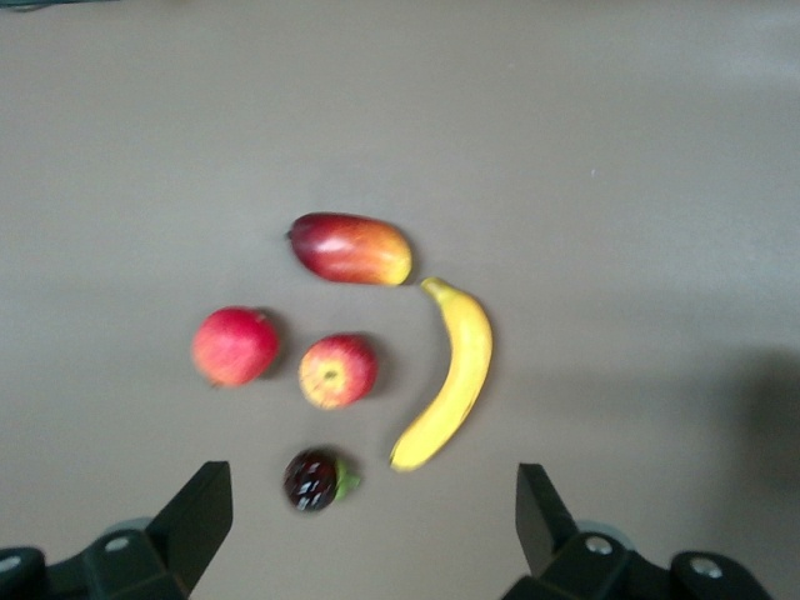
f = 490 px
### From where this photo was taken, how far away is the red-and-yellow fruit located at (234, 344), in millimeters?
458 millimeters.

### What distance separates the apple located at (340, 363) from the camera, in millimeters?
About 443 millimeters.

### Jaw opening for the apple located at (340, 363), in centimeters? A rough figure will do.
Around 8 centimeters across.

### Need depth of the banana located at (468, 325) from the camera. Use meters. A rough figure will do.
The depth is 0.45 meters.

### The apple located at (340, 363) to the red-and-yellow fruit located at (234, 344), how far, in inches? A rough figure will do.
The distance is about 4 inches.

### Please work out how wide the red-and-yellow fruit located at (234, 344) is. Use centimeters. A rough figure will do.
Around 8 centimeters across.

